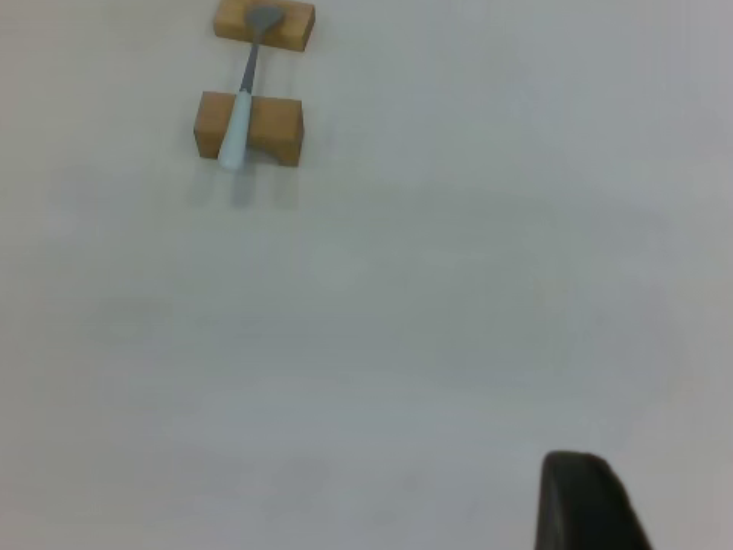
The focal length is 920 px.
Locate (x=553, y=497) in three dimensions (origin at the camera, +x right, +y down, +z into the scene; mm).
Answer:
(22, 27, 112)

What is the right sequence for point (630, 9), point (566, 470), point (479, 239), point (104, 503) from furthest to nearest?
point (630, 9) → point (479, 239) → point (104, 503) → point (566, 470)

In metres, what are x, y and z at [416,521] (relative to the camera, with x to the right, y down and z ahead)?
(0.023, 0.113, 0.429)

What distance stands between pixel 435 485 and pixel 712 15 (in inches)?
13.71

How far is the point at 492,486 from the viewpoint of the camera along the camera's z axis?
0.44m

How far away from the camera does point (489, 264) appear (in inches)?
19.50

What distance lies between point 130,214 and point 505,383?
0.717ft

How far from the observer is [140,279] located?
482 mm

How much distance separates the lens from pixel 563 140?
53.5cm

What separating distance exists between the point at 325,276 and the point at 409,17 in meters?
0.19

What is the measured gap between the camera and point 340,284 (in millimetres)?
485

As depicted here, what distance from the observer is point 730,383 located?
469 mm

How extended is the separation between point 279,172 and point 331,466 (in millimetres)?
170

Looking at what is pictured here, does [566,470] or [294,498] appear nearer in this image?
[566,470]

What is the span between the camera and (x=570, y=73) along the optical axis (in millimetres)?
559

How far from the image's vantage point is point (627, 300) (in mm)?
488

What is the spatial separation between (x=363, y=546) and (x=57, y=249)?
0.729 ft

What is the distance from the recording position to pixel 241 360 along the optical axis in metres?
0.46

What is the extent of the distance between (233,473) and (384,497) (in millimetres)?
71

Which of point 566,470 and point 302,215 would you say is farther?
point 302,215

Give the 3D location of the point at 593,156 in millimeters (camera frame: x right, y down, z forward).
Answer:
(128, -67, 531)

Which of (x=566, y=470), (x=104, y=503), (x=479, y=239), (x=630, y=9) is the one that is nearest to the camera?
(x=566, y=470)
